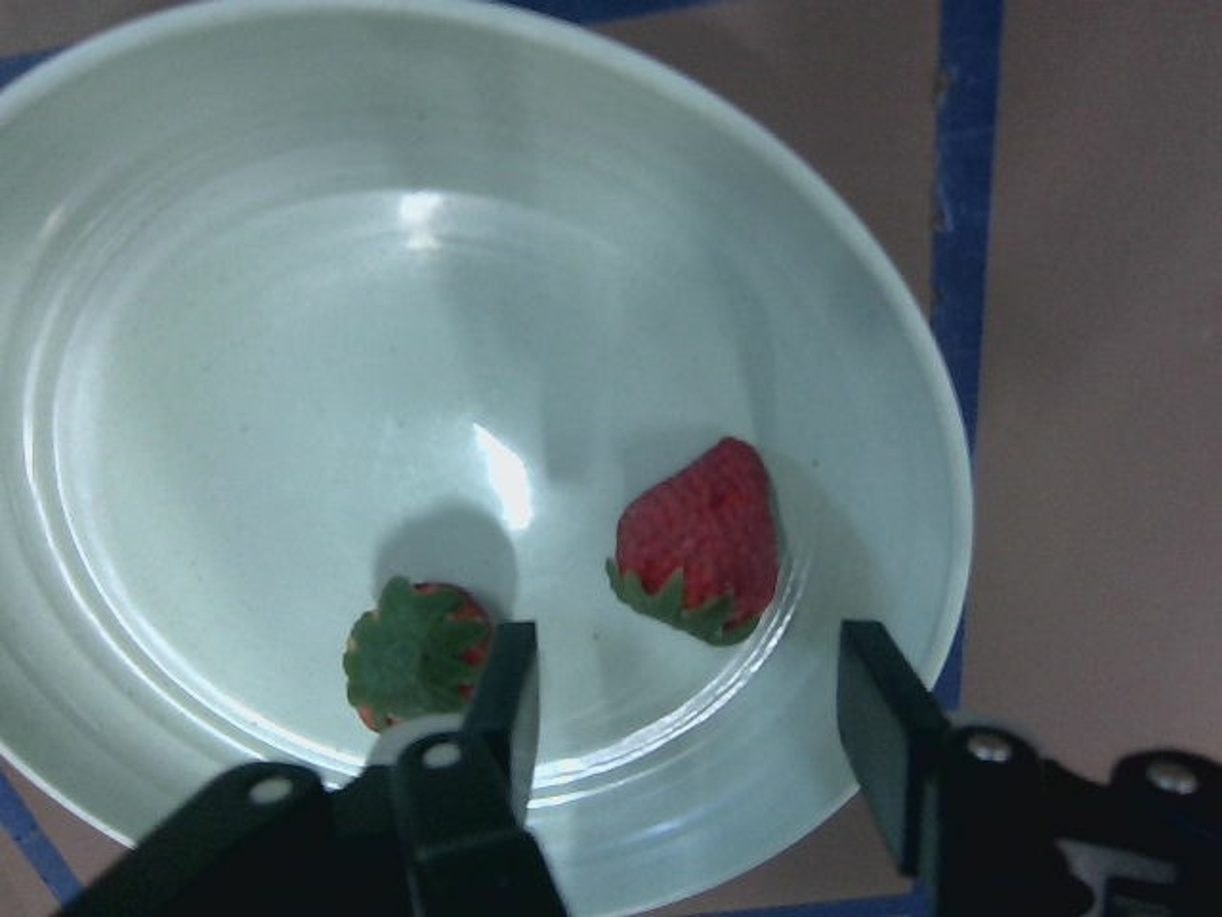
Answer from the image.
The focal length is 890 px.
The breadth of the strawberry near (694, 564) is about 0.027 m.
